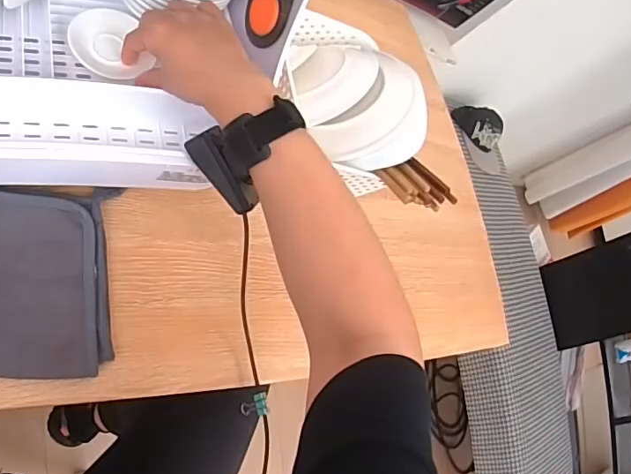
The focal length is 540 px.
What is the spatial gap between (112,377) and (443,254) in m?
0.484

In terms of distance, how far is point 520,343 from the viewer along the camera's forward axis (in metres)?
1.538

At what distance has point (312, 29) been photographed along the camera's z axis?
589 millimetres

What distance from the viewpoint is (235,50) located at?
0.384 meters

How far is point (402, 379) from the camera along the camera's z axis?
0.322 meters

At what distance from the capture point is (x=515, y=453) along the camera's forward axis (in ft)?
4.780

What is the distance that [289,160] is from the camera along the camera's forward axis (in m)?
0.363

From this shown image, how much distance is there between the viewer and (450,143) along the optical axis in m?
0.843

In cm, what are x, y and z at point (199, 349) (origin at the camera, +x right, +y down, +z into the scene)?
(-9.8, 9.6, 44.7)

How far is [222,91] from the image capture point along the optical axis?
14.84 inches

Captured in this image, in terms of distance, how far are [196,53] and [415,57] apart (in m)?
0.570

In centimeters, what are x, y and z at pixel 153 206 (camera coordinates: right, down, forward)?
(-14.4, -2.8, 47.0)

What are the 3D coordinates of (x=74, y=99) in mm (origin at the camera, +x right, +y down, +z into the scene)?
(-194, -121, 413)

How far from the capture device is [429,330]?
0.650 meters
